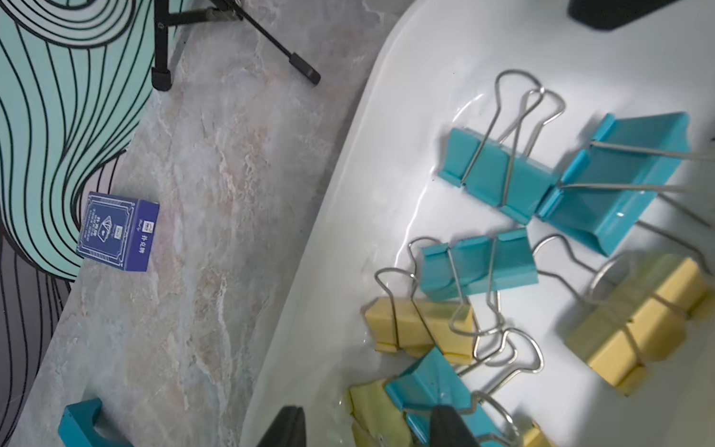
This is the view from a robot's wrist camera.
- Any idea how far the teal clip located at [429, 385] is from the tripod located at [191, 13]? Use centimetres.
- About 31.3 centimetres
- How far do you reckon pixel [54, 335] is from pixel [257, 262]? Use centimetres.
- About 30.4 centimetres
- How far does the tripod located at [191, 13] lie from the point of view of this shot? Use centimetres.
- About 27.3 centimetres
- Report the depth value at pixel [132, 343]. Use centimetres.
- About 29.2 centimetres
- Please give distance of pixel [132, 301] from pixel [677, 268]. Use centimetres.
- About 38.3 centimetres
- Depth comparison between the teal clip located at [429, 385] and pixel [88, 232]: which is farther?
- Pixel [88, 232]
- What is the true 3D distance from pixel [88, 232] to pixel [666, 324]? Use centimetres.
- About 42.8 centimetres
